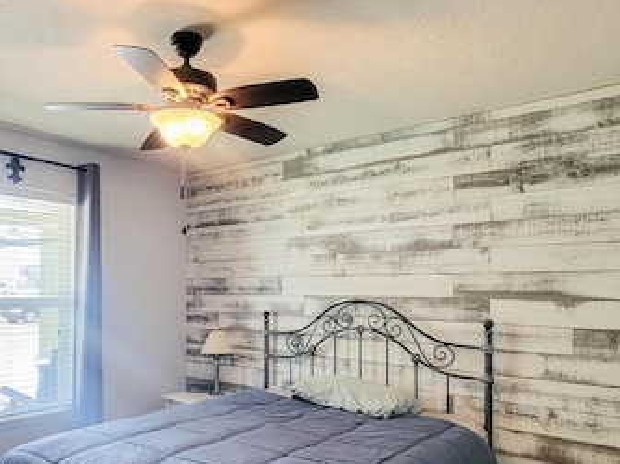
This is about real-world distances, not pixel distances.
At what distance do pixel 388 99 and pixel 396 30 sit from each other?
796 mm

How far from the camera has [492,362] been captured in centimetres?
319

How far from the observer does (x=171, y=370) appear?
4.32 m

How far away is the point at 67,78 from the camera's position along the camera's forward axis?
2.52m

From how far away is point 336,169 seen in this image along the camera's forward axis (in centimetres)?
390

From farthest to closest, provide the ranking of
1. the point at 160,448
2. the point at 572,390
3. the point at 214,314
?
the point at 214,314, the point at 572,390, the point at 160,448

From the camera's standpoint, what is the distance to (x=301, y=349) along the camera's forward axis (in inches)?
154

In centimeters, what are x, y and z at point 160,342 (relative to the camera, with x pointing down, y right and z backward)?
(95, -129, -424)

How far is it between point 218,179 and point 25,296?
190cm

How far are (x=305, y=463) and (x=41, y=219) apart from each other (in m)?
2.51

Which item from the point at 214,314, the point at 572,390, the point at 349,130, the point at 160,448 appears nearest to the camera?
the point at 160,448

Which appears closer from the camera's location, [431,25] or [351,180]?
[431,25]

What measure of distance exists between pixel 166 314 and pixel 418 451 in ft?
8.41

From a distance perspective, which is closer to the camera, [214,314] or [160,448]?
[160,448]

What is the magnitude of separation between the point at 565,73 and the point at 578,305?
1165 mm

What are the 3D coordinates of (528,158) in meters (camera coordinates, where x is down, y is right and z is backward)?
(-0.39, 1.16, -3.25)

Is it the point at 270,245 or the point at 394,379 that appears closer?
the point at 394,379

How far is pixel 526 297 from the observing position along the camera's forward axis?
10.3ft

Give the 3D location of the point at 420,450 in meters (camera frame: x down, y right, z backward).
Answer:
(1.03, 0.49, -2.50)

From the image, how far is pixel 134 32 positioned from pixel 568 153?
2.33m

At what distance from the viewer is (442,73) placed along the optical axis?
9.21ft

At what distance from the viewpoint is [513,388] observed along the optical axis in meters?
3.13

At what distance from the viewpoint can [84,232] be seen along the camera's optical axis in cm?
354
